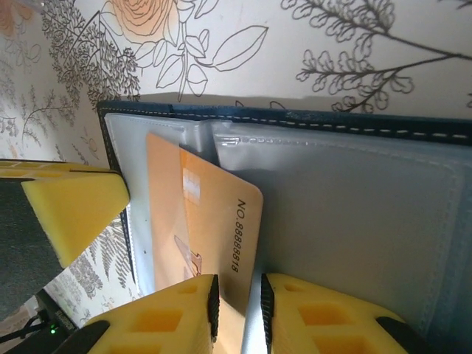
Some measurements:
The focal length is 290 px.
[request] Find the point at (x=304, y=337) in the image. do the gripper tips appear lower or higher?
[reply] higher
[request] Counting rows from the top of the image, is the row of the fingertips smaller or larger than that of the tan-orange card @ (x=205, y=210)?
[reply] larger
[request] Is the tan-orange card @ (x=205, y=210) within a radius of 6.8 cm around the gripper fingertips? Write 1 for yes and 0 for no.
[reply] 1
